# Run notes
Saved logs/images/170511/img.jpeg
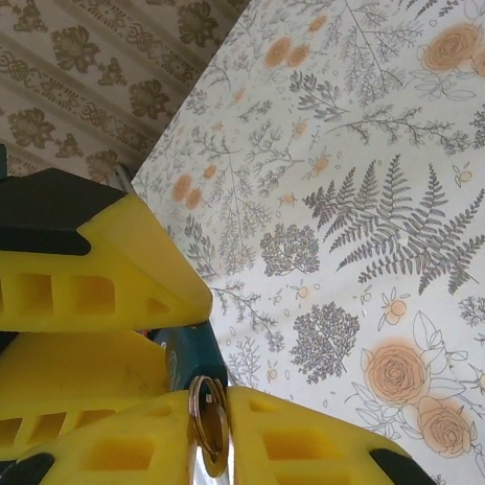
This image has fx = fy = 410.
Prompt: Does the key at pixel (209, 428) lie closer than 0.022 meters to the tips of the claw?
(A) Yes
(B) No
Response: A

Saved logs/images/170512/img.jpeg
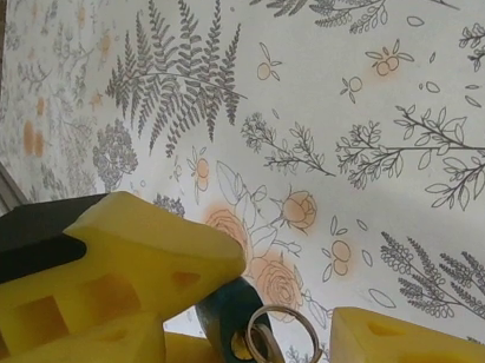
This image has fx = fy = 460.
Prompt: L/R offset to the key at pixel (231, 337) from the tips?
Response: 0.003 meters left

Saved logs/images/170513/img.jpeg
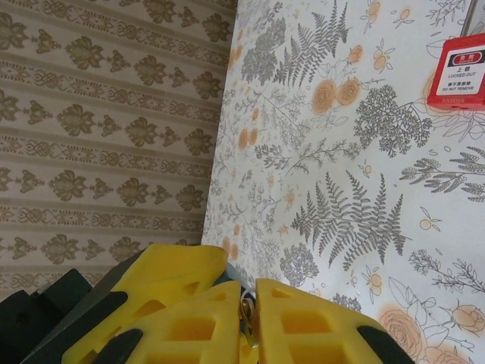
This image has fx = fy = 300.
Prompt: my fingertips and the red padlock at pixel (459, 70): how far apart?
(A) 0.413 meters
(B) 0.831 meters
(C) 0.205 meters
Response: C

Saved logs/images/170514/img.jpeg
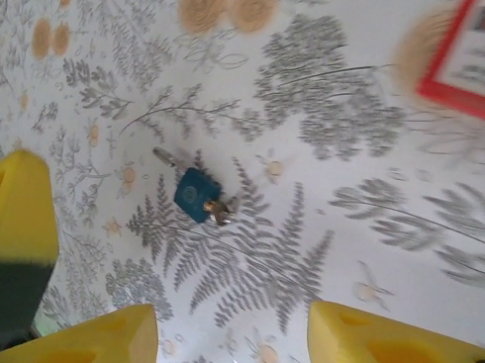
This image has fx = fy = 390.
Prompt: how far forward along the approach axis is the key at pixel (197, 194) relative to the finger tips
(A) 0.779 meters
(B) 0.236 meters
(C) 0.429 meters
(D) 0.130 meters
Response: D

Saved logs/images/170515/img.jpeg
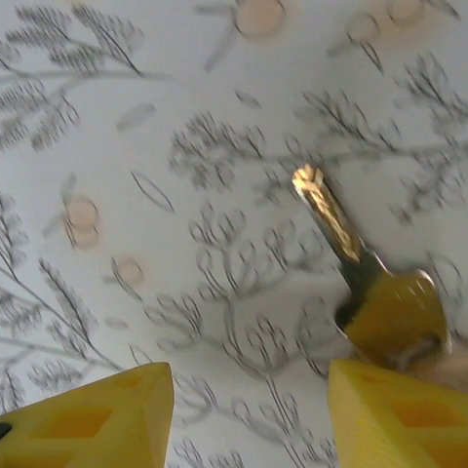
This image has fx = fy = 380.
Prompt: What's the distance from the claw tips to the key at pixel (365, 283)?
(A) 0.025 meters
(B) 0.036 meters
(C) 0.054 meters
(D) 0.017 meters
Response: B

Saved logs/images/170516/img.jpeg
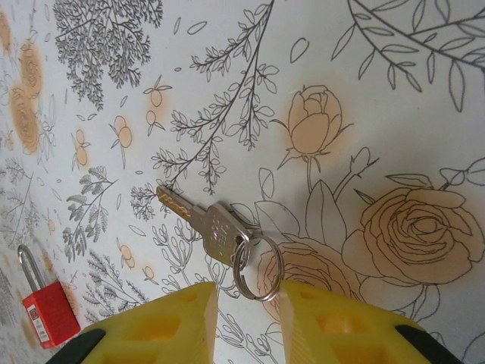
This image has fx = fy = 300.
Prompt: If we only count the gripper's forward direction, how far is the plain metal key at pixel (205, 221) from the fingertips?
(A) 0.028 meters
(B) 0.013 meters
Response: A

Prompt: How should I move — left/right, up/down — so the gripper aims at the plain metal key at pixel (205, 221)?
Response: 0.016 meters left, 0.009 meters up

